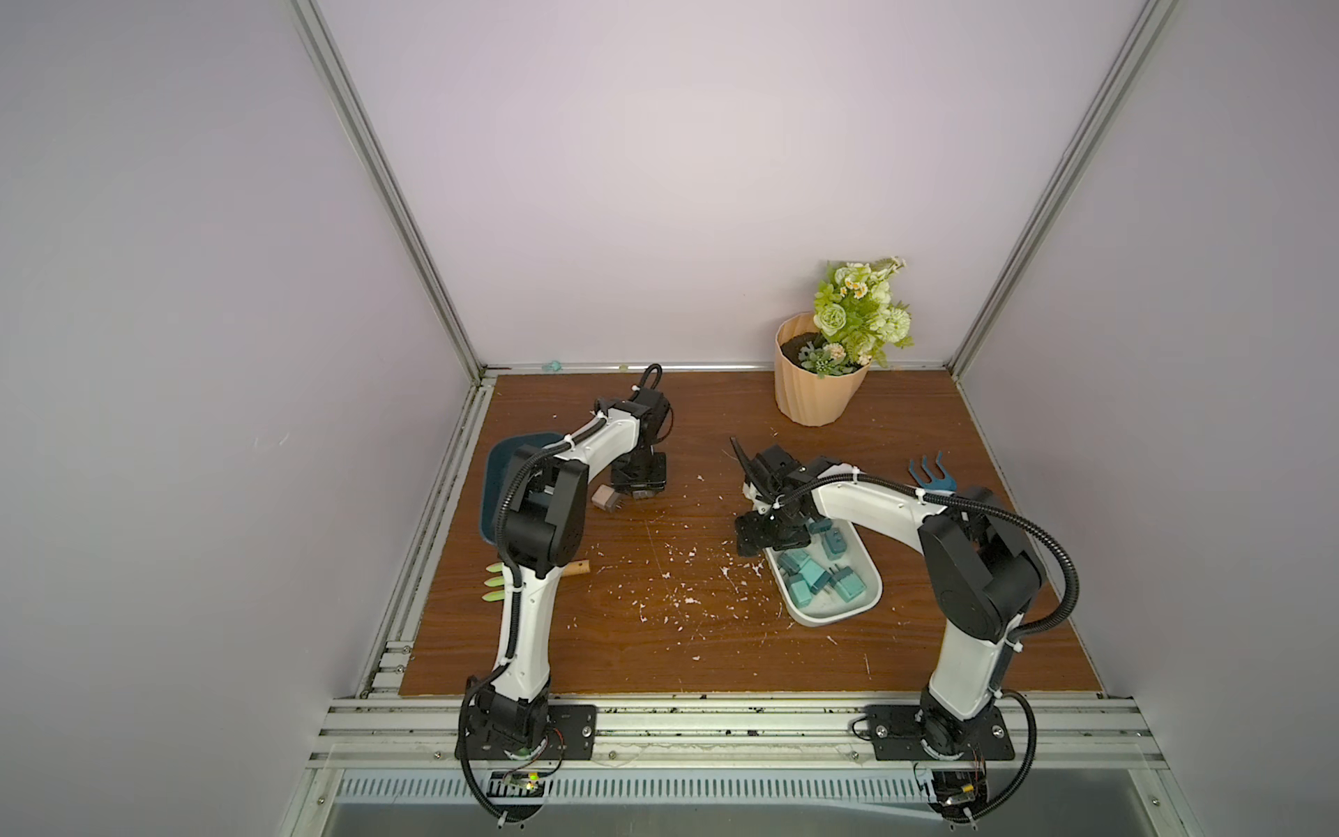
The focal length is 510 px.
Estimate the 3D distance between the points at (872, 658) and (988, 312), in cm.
76.8
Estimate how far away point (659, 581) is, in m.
0.90
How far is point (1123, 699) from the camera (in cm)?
79.2
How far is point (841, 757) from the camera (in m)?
0.74
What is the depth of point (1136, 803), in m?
0.70
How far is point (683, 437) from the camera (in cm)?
111.0
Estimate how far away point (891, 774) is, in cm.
72.1
